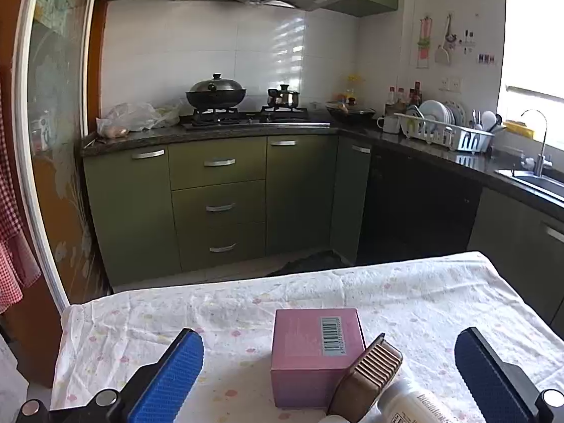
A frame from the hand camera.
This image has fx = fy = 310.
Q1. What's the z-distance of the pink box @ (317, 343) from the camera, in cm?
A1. It's about 24.4 cm away.

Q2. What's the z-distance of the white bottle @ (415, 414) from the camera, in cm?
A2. It's about 20.1 cm away.

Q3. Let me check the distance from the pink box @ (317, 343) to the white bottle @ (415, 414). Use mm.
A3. 97 mm

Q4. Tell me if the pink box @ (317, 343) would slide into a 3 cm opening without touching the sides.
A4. no

